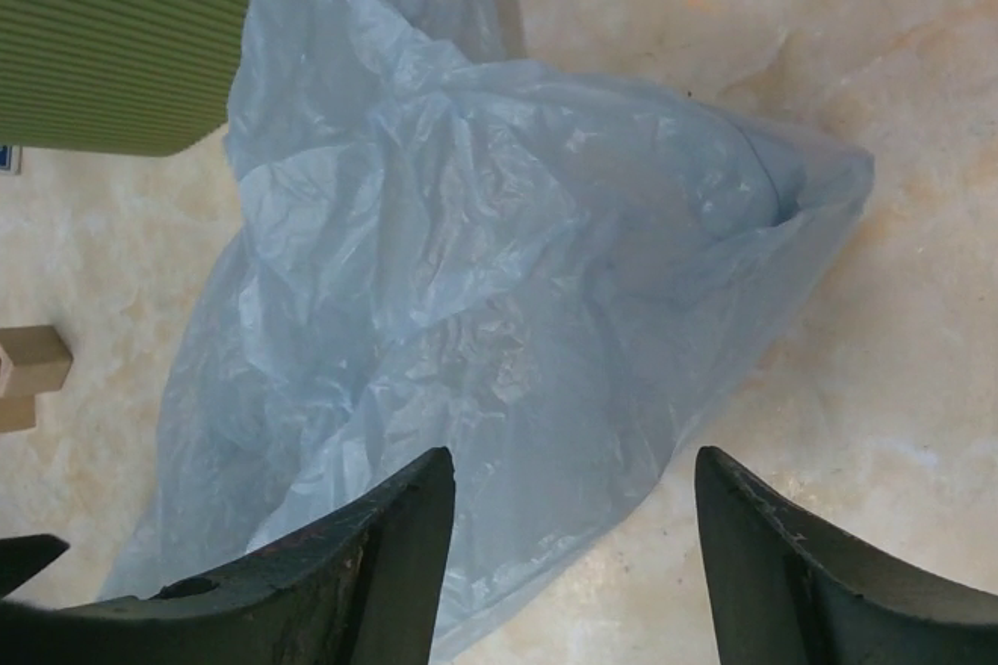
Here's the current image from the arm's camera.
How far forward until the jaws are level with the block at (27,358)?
0.166 m
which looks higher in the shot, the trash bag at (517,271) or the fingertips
the trash bag at (517,271)
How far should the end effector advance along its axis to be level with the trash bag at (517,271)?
0.096 m
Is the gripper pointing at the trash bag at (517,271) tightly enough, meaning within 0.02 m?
nope
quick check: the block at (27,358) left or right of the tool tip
left
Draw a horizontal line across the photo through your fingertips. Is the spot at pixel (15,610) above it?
nope
